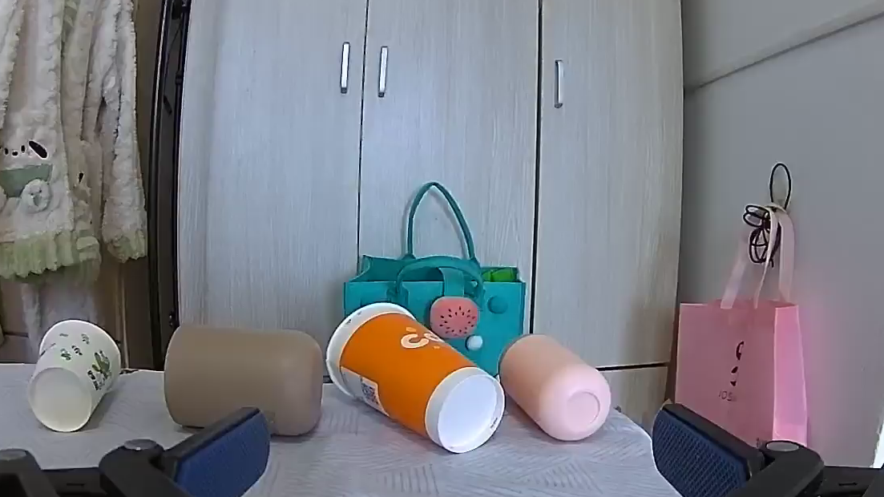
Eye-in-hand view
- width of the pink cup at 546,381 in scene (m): 0.06
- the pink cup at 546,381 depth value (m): 0.43
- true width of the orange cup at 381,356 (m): 0.07
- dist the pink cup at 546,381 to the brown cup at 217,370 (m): 0.23
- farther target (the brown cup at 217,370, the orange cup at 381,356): orange cup
